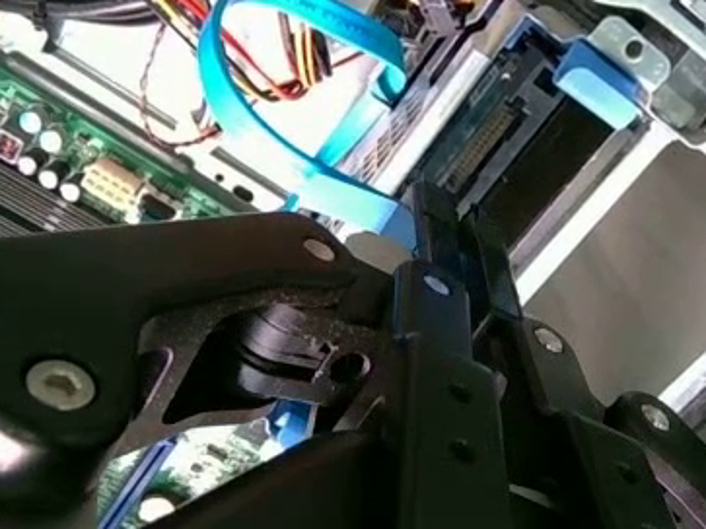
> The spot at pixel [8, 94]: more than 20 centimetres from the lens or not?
Yes
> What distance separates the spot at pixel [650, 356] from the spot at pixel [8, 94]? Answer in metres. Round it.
0.25
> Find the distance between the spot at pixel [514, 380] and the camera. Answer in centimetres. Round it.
12
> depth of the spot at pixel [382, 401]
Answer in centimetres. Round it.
9
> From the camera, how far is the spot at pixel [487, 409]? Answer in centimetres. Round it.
9
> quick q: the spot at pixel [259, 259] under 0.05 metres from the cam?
No
